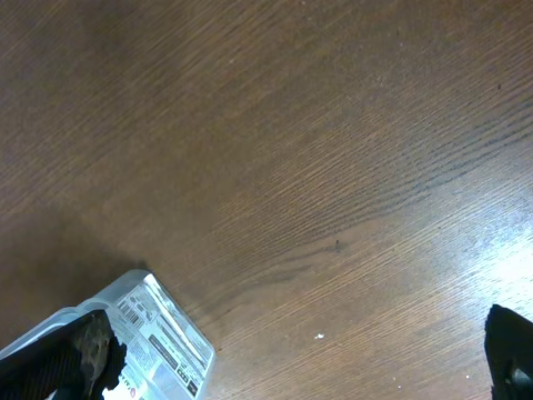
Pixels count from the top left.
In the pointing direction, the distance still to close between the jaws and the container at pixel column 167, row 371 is 4.2 in.
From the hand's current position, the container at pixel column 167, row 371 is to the left.
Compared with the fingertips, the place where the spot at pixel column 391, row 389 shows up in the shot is lower.
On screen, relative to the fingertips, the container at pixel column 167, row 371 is lower.
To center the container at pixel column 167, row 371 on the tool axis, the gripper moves 3.3 in to the left and 5.7 in down.
